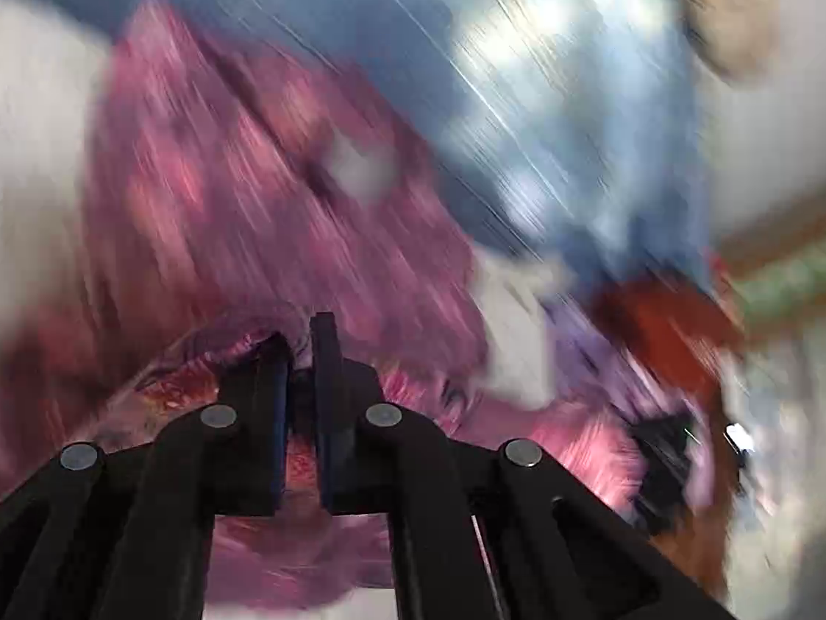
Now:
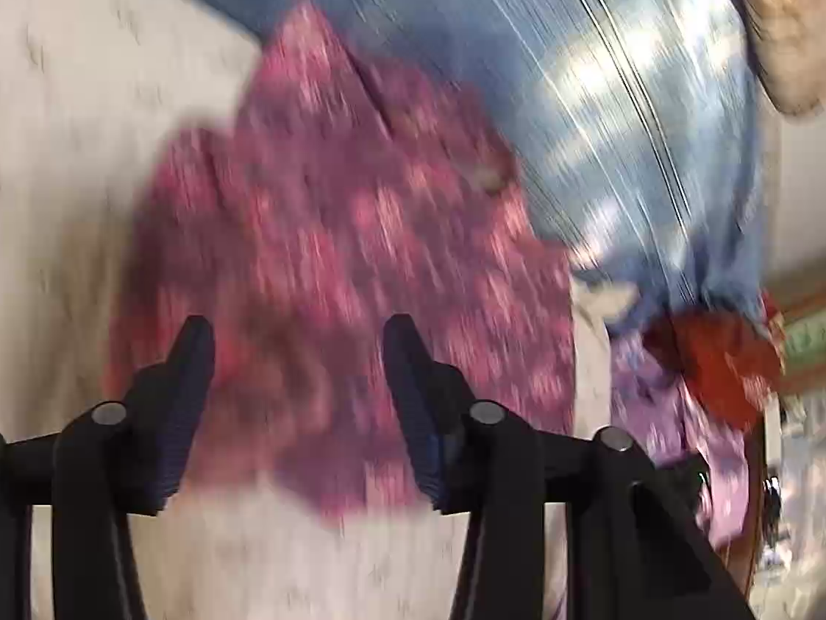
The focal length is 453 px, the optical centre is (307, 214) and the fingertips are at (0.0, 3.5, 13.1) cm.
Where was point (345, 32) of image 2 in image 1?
[201, 25]
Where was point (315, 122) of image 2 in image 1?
[167, 122]
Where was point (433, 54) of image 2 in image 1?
[310, 38]
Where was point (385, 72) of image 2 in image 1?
[251, 62]
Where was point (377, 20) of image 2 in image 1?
[240, 8]
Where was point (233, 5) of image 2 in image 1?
[87, 11]
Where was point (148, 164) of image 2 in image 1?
[2, 190]
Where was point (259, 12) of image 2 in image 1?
[119, 16]
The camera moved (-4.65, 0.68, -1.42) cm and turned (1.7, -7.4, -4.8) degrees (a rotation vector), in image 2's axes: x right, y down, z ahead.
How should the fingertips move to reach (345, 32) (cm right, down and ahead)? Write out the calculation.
In image 1: (201, 25)
Lens distortion: too large to triangulate
Estimated depth ≈ 29.7 cm
Right of the camera ≈ 2.6 cm
Down from the camera ≈ -12.6 cm
Offset = (right, down, depth) - fingertips = (2.6, -12.6, 29.7) - (0.0, 3.5, 13.1) = (2.6, -16.1, 16.6) cm
Is that point where the fingertips would close? no
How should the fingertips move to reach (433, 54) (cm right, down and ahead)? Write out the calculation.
In image 1: (310, 38)
Lens distortion: too large to triangulate
Estimated depth ≈ 31.7 cm
Right of the camera ≈ 9.5 cm
Down from the camera ≈ -12.0 cm
Offset = (right, down, depth) - fingertips = (9.5, -12.0, 31.7) - (0.0, 3.5, 13.1) = (9.5, -15.5, 18.6) cm
Is that point where the fingertips would close? no
